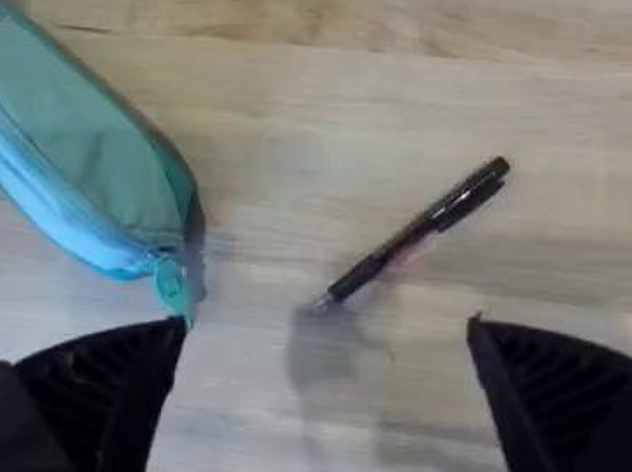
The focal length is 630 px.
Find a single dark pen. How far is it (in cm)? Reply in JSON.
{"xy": [419, 230], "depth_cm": 37.1}
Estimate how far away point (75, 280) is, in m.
0.406
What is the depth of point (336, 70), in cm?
38.6
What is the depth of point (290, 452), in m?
0.387
